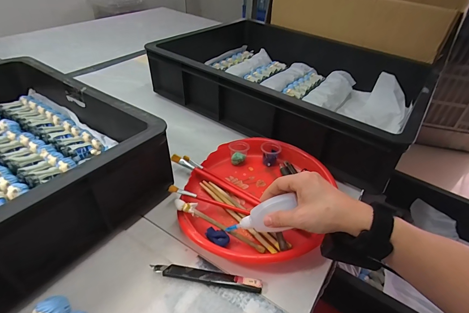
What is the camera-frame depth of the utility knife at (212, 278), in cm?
33.6
